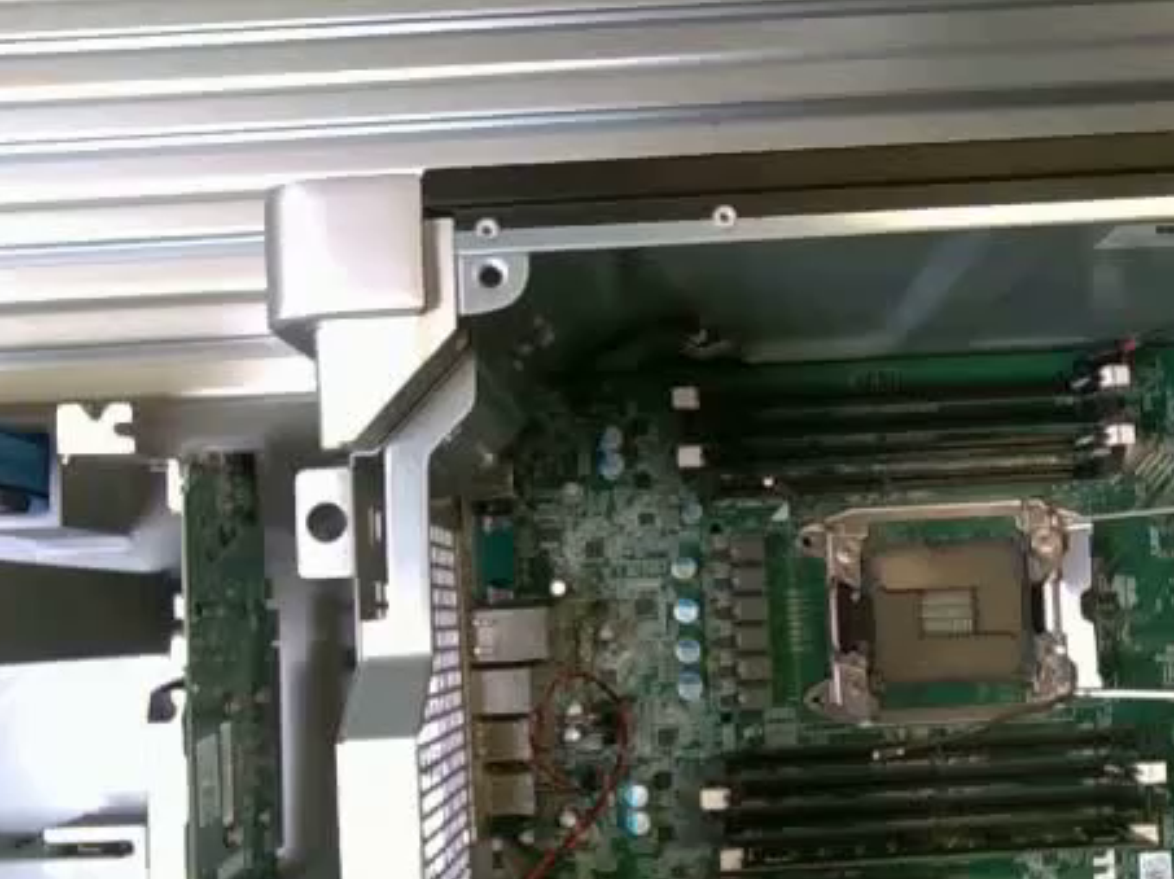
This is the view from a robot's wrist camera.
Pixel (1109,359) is 3.1 centimetres above the table.
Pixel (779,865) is 2.6 centimetres above the table.
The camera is 37.8 centimetres above the table.
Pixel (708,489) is 2.2 centimetres above the table.
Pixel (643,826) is 2.4 centimetres above the table.
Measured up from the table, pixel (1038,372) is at 2.0 centimetres.
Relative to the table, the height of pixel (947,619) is 1.9 centimetres.
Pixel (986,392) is 2.0 centimetres above the table.
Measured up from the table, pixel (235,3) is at 0.0 centimetres.
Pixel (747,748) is 1.8 centimetres above the table.
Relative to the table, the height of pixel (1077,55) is 0.0 centimetres.
